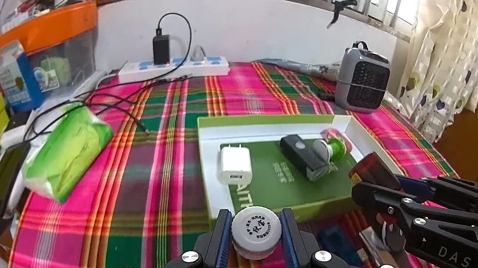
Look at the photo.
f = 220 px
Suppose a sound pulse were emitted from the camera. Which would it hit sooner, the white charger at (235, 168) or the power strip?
the white charger
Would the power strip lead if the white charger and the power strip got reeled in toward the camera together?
no
